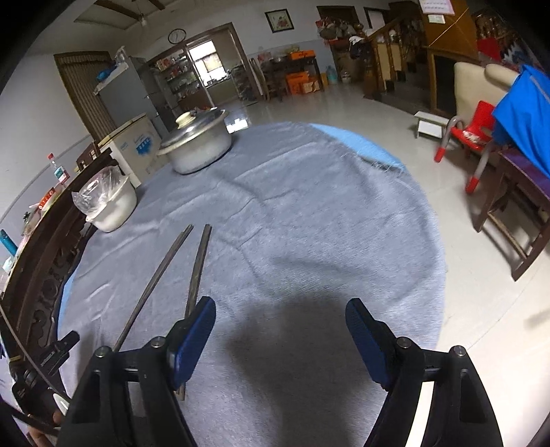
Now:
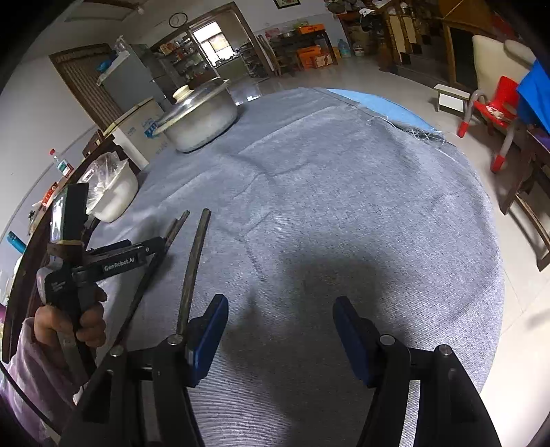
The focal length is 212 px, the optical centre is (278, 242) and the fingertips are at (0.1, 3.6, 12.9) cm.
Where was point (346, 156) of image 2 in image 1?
[321, 186]
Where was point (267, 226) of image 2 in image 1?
[259, 238]
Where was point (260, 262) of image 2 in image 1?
[254, 264]
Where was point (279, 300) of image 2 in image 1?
[269, 290]
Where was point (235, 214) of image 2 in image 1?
[233, 229]
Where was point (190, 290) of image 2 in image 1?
[196, 286]
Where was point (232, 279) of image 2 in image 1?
[231, 277]
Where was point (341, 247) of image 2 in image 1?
[314, 253]
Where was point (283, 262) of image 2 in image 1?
[271, 263]
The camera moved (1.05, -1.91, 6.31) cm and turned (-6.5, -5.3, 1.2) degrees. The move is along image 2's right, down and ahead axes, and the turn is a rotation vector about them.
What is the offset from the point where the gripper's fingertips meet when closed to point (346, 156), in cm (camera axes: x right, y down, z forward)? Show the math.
In image 1: (321, 186)
Lens distortion: small
With the camera's turn undone = (321, 186) rotated by (6.5, 5.3, -1.2) degrees = (342, 156)
Shift in x = 342 − 346 = -4 px, too small to triangulate
Estimated depth ≈ 21.8 cm
Right of the camera ≈ 7.7 cm
Down from the camera ≈ -9.8 cm
Offset = (right, down, depth) − fingertips = (7.7, -9.8, 21.8) − (0.1, 3.6, 12.9) = (7.6, -13.4, 8.9) cm
Between the fingers? no
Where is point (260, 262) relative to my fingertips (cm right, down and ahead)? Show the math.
In image 1: (254, 264)
Lens distortion: small
With the camera's turn undone = (254, 264) rotated by (6.5, 5.3, -1.2) degrees = (274, 240)
Shift in y = 240 − 262 = -22 px
Pixels from centre = 240 − 242 = -2 px
Depth = (focal length × move down − pixels from centre × move ahead) / shift = (212 × (-1.91) − (-2) × 6.31) / (-22) = (-404.92 − (-12.62)) / (-22) = -392.3 / (-22) = 17.8 cm
Right of the camera = (x − centre x) × depth / focal length = (260 − 278) × 17.8 / 212 = -1.5 cm
Down from the camera = (y − centre y) × depth / focal length = (262 − 242) × 17.8 / 212 = 1.7 cm
Offset = (right, down, depth) − fingertips = (-1.5, 1.7, 17.8) − (0.1, 3.6, 12.9) = (-1.6, -1.9, 4.9) cm
Between the fingers? no
